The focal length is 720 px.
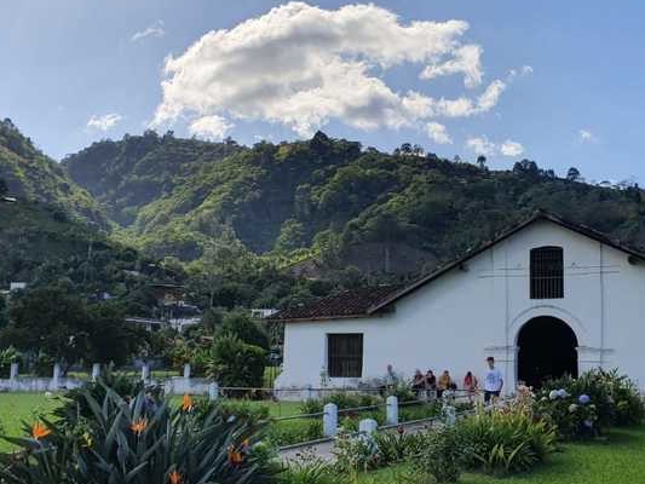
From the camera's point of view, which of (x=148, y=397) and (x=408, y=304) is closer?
(x=148, y=397)

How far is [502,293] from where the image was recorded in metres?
20.5

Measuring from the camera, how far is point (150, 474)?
170 inches

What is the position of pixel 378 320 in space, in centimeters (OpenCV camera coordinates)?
(176, 245, 2247)

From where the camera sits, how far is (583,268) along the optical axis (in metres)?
19.4

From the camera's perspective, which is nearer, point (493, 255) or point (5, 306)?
point (493, 255)

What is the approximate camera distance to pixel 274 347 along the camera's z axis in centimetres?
4456

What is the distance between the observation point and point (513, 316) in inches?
794

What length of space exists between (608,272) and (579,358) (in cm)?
250

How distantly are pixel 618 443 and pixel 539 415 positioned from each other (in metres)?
1.46

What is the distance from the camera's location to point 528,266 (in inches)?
795

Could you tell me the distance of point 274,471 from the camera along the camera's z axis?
4676 mm

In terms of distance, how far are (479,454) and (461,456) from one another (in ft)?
1.53

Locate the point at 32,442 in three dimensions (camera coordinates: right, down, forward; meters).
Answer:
(-1.73, 1.21, 4.53)

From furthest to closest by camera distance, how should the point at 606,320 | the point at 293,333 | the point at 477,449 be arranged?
the point at 293,333
the point at 606,320
the point at 477,449

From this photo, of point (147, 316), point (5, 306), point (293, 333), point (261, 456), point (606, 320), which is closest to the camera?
point (261, 456)

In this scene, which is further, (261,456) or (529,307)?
(529,307)

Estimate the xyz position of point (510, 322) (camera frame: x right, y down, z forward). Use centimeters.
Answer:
(539, 232, 2020)

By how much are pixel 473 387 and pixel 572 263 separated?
448cm

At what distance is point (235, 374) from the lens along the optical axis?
83.7ft

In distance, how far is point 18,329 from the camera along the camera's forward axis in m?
37.3

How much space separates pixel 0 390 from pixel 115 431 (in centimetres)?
3067

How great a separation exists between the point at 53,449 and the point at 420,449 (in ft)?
19.7
